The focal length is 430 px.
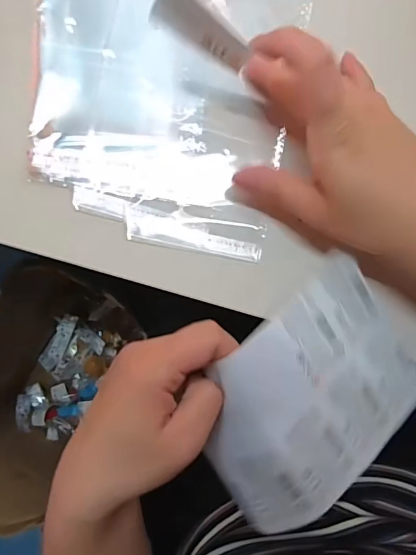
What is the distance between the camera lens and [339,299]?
0.885 feet

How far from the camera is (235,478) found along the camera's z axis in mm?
262

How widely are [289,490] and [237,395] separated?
0.073 metres

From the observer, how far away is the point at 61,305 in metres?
0.994

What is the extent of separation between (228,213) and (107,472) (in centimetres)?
17.9

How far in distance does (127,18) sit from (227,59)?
8.6cm

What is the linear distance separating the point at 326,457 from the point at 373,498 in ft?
0.425

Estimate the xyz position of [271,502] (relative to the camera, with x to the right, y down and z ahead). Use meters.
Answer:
(0.040, 0.143, 0.257)

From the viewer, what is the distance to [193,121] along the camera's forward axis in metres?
0.304

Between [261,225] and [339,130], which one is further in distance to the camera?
[261,225]

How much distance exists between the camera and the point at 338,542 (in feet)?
1.048

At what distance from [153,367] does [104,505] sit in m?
0.082

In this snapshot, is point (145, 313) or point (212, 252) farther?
point (145, 313)

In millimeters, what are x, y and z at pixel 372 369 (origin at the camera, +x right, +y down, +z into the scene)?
(112, 63, 278)

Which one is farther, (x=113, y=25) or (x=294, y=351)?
(x=113, y=25)

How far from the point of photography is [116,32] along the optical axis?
304mm

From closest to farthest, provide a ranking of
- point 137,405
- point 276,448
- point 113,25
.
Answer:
point 137,405
point 276,448
point 113,25

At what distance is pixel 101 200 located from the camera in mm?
298

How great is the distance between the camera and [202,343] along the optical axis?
0.226 meters

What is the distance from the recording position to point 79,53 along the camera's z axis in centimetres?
30.3

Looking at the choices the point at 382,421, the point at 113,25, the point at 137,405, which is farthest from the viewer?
the point at 113,25

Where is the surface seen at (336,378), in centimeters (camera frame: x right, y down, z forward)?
(8.3, 6.5, 26.4)
